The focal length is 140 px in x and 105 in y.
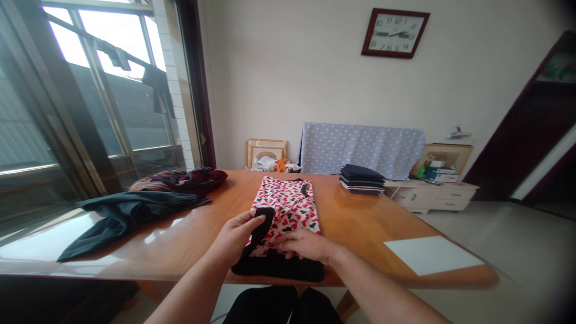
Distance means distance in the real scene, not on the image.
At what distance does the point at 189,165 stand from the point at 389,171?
231.1 cm

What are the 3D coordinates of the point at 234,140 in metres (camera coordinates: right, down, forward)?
(-0.678, -0.432, 1.785)

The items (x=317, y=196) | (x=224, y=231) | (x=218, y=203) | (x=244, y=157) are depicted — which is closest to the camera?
(x=224, y=231)

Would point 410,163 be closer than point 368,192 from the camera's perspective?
No

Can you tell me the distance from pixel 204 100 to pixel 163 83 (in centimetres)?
153.1

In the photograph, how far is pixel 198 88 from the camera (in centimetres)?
125.3

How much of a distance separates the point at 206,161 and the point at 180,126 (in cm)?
50.2

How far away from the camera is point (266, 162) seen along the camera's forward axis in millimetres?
1664

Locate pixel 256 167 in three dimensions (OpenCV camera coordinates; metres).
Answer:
(-0.410, 0.014, 1.778)

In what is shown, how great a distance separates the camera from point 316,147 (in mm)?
1536

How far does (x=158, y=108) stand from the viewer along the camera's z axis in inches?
79.20

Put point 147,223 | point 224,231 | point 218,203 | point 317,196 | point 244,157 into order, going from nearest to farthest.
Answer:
point 224,231 < point 147,223 < point 218,203 < point 317,196 < point 244,157

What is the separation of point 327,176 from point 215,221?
0.857 meters

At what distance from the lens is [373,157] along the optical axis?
1.621m

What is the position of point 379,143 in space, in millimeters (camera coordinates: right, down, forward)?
(972, -320, 1553)

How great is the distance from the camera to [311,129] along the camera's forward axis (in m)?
1.449

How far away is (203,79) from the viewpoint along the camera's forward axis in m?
1.254

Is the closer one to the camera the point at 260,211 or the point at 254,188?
the point at 260,211

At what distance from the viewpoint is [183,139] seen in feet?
4.988

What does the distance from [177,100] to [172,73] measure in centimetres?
25.9

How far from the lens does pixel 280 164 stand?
1.571m

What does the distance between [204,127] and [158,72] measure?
1.790 m

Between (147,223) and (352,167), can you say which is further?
(352,167)
